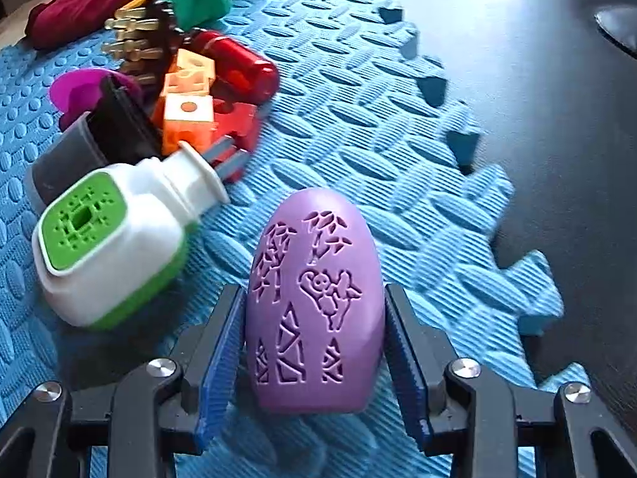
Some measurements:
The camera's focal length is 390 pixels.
**Grasp planning: width of the purple egg-shaped case at (315,301)?
[a] 87 millimetres
[b] 26 millimetres
[c] 58 millimetres
[d] 39 millimetres**
[d] 39 millimetres

**For this image, determine the depth of the red cylinder at (251,75).
[a] 191 millimetres
[b] 393 millimetres**
[a] 191 millimetres

